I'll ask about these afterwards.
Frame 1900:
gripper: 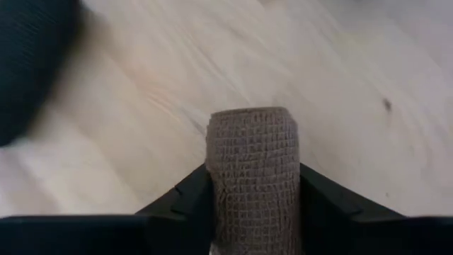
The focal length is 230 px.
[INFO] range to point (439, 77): 13.0 centimeters
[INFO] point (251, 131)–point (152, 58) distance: 9.9 centimeters
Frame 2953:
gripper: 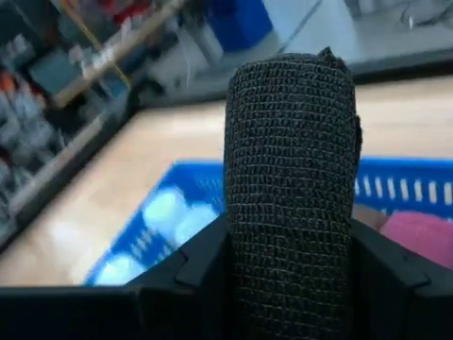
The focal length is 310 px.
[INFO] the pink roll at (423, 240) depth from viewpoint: 12.4 centimeters
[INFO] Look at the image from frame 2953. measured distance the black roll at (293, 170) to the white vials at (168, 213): 16.7 centimeters
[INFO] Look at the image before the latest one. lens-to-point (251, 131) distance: 8.3 centimeters
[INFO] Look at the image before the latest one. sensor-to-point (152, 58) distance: 14.8 centimeters
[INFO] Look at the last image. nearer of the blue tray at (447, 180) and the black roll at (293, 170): the black roll
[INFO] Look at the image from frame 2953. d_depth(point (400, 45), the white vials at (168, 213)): 158.9 centimeters
